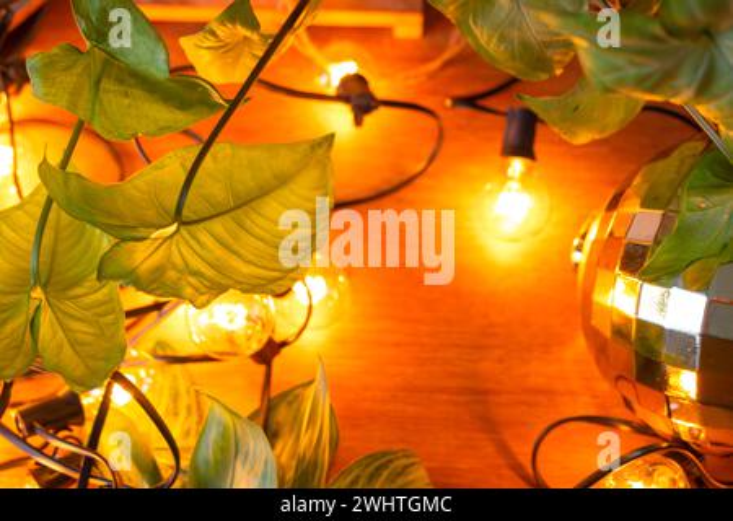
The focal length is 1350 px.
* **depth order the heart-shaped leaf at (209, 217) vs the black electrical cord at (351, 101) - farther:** The black electrical cord.
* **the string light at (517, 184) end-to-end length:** 3 inches.
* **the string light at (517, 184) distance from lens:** 34 inches.
